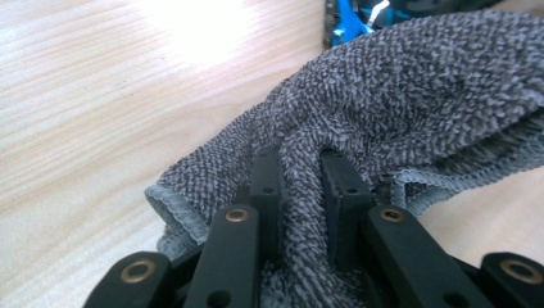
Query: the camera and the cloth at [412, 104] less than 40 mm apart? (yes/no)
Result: No
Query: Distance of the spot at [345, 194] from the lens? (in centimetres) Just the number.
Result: 7.1
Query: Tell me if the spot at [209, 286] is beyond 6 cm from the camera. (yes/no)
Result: No
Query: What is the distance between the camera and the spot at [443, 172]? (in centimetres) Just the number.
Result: 8.5
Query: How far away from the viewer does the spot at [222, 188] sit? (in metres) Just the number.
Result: 0.098
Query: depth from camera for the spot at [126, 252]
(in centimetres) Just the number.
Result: 11.2
